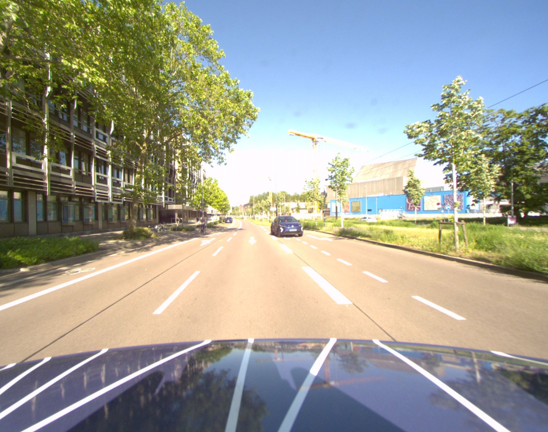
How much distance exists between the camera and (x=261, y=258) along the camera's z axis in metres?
9.56

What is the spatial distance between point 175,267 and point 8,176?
1318 centimetres

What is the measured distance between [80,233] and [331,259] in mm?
21576

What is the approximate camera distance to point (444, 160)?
30.4 ft

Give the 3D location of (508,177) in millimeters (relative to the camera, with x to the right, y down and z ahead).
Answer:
(26173, -4380, 30276)

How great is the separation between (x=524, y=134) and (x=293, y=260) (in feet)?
111

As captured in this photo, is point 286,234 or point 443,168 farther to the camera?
point 286,234

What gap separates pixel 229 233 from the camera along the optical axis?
967 inches

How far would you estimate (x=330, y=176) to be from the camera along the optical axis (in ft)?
67.3

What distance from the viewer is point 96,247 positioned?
38.2 feet

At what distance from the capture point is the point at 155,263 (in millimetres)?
8947

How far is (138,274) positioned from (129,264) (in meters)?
2.14

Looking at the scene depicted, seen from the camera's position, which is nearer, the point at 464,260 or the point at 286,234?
the point at 464,260

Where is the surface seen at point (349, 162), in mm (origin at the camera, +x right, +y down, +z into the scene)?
(5454, -3957, 18775)

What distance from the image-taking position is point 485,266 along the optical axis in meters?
7.32

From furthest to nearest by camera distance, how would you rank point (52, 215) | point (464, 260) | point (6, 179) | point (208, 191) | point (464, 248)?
point (208, 191) → point (52, 215) → point (6, 179) → point (464, 248) → point (464, 260)

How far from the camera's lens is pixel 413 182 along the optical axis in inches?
1071

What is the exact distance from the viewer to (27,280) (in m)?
6.62

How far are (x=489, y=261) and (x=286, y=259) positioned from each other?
6081mm

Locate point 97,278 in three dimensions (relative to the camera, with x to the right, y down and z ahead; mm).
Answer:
(-5236, 1856, 6692)

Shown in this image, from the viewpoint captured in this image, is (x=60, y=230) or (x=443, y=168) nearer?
(x=443, y=168)

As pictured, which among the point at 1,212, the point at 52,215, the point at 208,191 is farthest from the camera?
the point at 208,191

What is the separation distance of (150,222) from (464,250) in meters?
35.4
